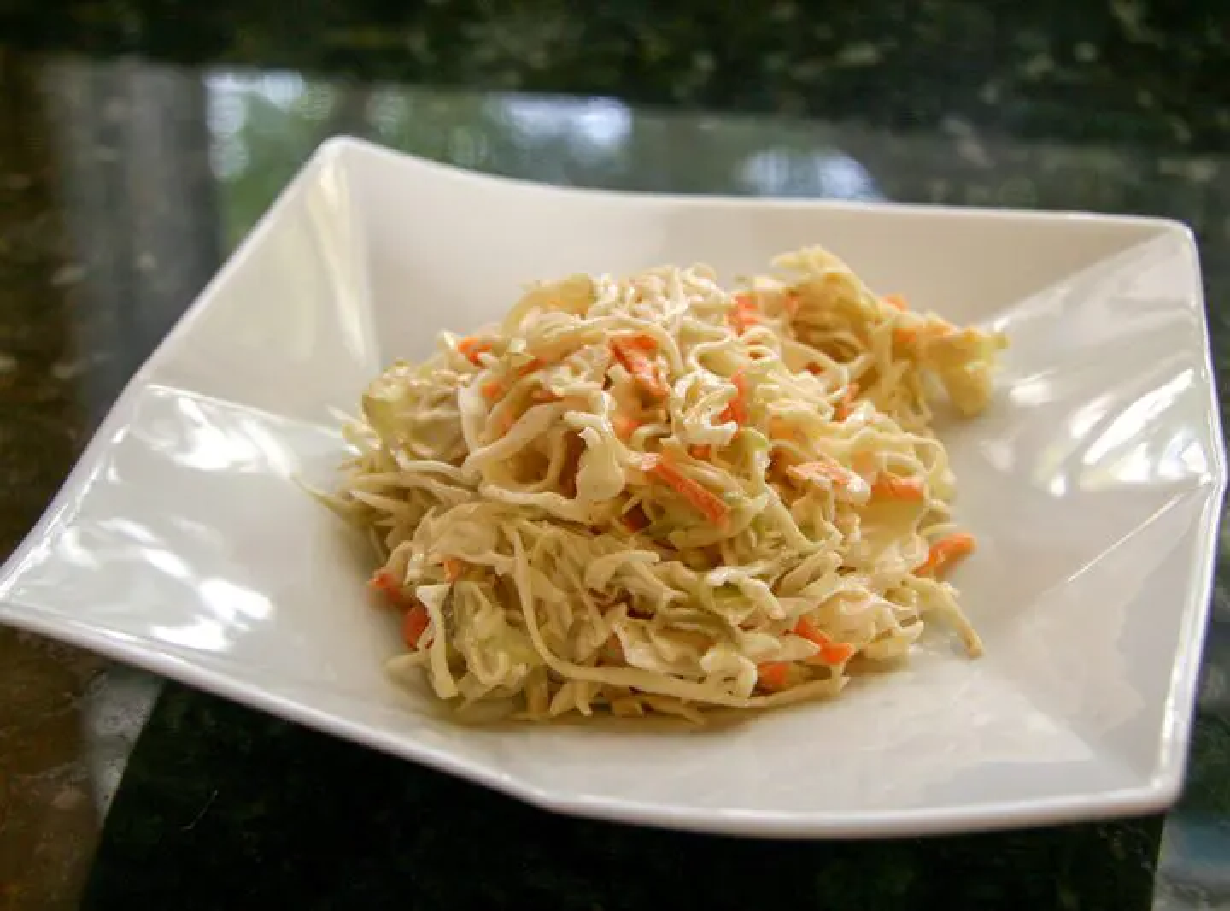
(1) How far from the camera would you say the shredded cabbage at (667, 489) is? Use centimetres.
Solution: 39.0 centimetres.
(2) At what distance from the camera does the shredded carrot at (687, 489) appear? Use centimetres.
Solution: 38.5 centimetres.
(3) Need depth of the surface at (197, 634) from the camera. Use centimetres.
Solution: 36.6 centimetres.
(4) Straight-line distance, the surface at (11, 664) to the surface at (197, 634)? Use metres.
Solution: 0.069 metres.
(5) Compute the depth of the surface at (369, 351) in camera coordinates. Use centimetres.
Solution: 47.4 centimetres.
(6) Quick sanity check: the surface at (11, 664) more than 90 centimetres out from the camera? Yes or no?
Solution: No.
